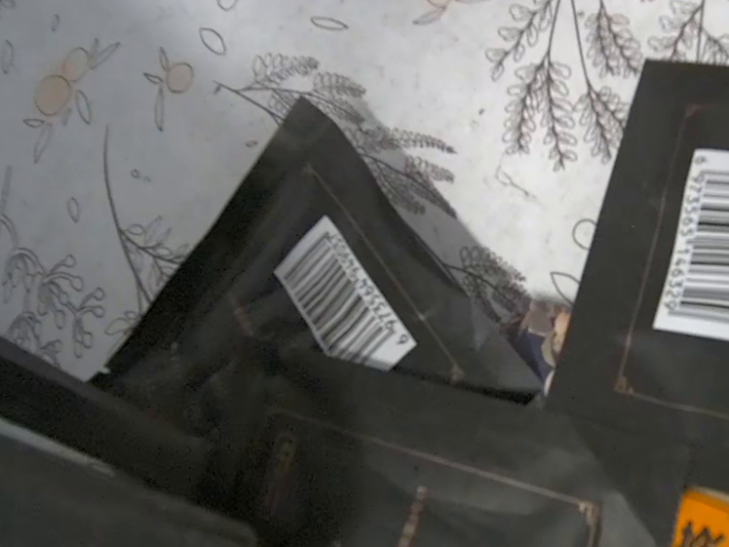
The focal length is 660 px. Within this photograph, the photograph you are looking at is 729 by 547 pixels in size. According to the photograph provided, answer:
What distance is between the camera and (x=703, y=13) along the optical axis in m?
0.12

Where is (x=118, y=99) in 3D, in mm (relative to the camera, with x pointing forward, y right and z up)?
(205, -60, 42)

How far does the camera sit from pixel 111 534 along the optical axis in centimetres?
9.9

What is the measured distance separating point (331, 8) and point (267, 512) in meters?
0.11

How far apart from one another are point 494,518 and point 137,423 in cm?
7.3

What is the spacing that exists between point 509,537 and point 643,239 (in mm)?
54

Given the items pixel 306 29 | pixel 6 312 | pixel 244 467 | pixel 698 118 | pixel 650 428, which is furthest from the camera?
pixel 6 312

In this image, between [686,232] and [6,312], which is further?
[6,312]

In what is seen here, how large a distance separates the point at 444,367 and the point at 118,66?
13.3 cm

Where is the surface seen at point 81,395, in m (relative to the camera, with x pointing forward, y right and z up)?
(0.140, -0.049, -0.021)

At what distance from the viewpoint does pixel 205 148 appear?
185 millimetres

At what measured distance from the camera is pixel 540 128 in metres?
0.14

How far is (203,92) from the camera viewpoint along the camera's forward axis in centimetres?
19.0

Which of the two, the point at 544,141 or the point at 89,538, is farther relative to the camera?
the point at 544,141

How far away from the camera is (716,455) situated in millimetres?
88

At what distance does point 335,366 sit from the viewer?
0.13 m

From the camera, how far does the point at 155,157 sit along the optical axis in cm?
19.3

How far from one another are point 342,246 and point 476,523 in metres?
0.06

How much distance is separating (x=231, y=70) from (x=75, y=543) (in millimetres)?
121

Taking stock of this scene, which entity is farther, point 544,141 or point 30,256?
point 30,256

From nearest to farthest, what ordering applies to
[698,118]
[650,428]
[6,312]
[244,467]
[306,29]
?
1. [650,428]
2. [698,118]
3. [244,467]
4. [306,29]
5. [6,312]

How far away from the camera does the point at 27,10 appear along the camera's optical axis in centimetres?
23.4

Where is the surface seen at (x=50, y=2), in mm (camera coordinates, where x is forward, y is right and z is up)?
(230, -84, 71)
